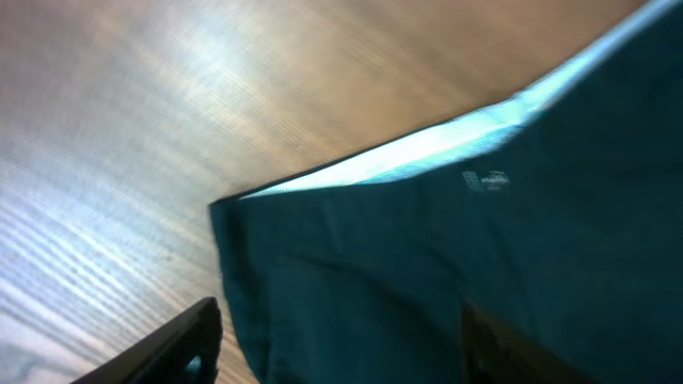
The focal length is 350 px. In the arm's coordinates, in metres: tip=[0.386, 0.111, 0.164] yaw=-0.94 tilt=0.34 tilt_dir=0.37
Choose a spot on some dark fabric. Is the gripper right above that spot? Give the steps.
Dark fabric: at (356, 260)
Where the gripper would land: (319, 206)
Error right in the image ≈ 0.030 m
Error up in the image ≈ -0.044 m
Image right, in the arm's axes = (cos(yaw), sin(yaw)) = (cos(-0.94), sin(-0.94)) = (0.590, -0.808)
Image up, in the arm's axes = (-sin(yaw), cos(yaw)) = (0.808, 0.590)
Move = error right * image right + error up * image up = 0.030 * (0.590, -0.808) + (-0.044) * (0.808, 0.590) = (-0.018, -0.050) m
Goal = tip + move = (0.386, 0.111) + (-0.018, -0.050) = (0.368, 0.061) m
Distance to move = sqrt((-0.018)^2 + (-0.050)^2) = 0.053 m
Lined up (within 0.02 m)? 0.053 >= 0.02, so no
